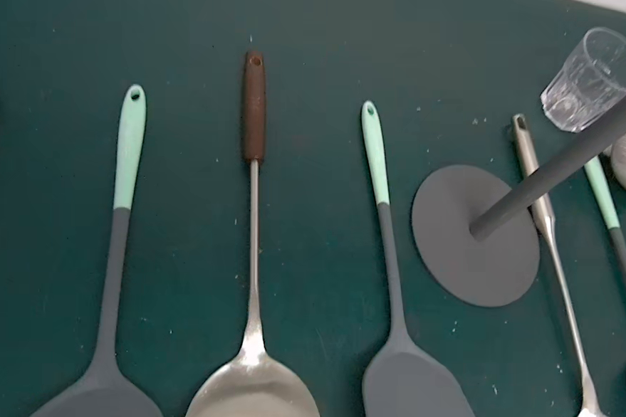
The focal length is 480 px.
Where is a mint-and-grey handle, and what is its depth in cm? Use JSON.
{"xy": [137, 107], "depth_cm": 41.1}
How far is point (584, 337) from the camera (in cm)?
45.7
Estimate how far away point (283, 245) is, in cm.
40.8
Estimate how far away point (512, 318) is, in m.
0.442
